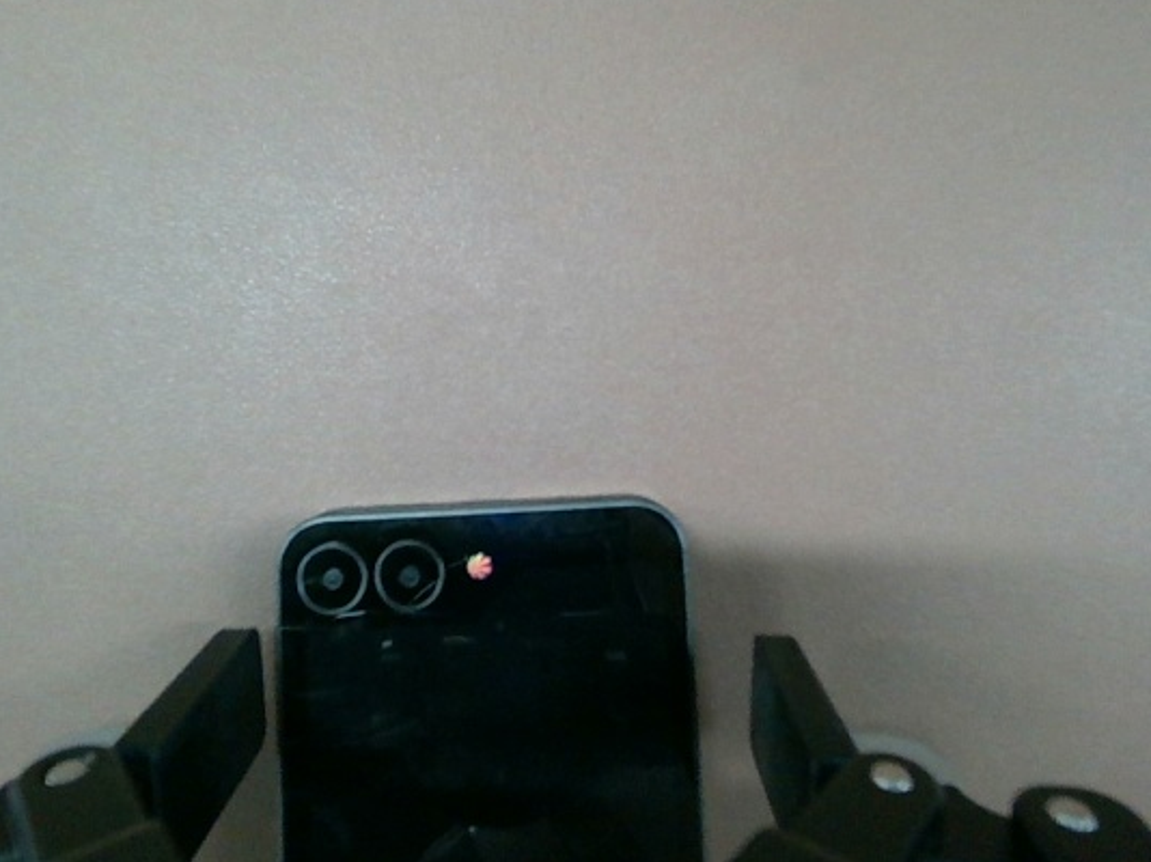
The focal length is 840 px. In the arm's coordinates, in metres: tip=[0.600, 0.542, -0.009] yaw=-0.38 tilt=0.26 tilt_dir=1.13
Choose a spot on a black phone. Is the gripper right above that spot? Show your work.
Black phone: pixel (486, 660)
Going straight down, the gripper lands at: (515, 656)
Offset right in the image ≈ -0.004 m
Offset up in the image ≈ 0.002 m
Image right, in the arm's axes = (cos(yaw), sin(yaw)) = (cos(-0.38), sin(-0.38)) = (0.929, -0.371)
Image up, in the arm's axes = (-sin(yaw), cos(yaw)) = (0.371, 0.929)
Move = offset right × image right + offset up × image up = -0.004 × (0.929, -0.371) + 0.002 × (0.371, 0.929) = (-0.003, 0.003) m
Goal = tip + move = (0.600, 0.542) + (-0.003, 0.003) = (0.597, 0.545) m
Length of the move = √((-0.003)² + 0.003²) = 0.004 m
Lined up (within 0.02 m)? 0.004 < 0.02, so yes
